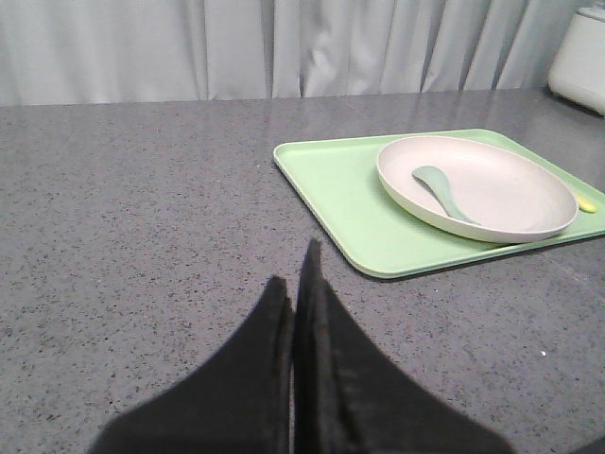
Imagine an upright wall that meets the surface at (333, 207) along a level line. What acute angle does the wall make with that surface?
around 89 degrees

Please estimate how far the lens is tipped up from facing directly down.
around 56 degrees

